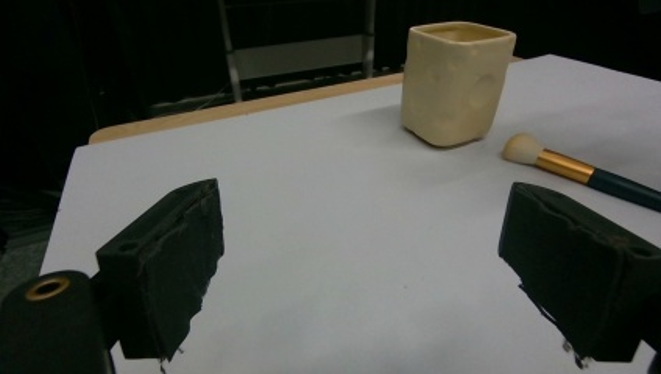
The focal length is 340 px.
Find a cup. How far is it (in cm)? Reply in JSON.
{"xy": [455, 81], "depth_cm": 32.0}
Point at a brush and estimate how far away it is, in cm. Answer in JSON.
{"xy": [579, 165], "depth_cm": 31.0}
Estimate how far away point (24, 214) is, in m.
1.214
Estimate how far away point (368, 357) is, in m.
0.185
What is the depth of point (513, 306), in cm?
20.9
